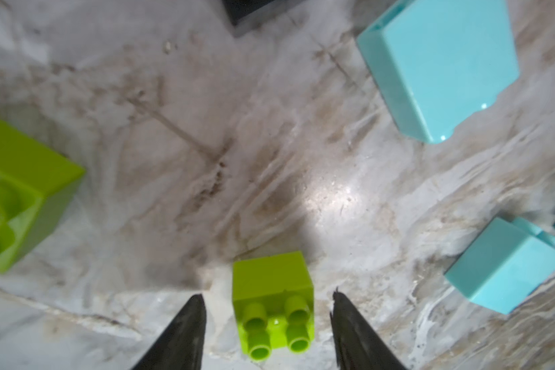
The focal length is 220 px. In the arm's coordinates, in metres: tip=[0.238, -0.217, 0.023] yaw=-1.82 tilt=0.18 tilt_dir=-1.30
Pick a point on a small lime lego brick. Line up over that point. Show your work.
Small lime lego brick: at (271, 281)
Spot straight below the gripper: (269, 304)
Error right in the image ~ 0.001 m
Error up in the image ~ 0.013 m
Image right, in the arm's axes = (cos(yaw), sin(yaw)) = (cos(-1.82), sin(-1.82)) = (-0.247, -0.969)
Image up, in the arm's axes = (-sin(yaw), cos(yaw)) = (0.969, -0.247)
Move = error right * image right + error up * image up = 0.001 * (-0.247, -0.969) + 0.013 * (0.969, -0.247) = (0.012, -0.004) m
Goal = tip + move = (0.238, -0.217) + (0.012, -0.004) = (0.250, -0.221) m
Distance to move = sqrt(0.012**2 + (-0.004)**2) = 0.013 m
Lined up to begin with (within 0.02 m)? 0.013 < 0.02, so yes
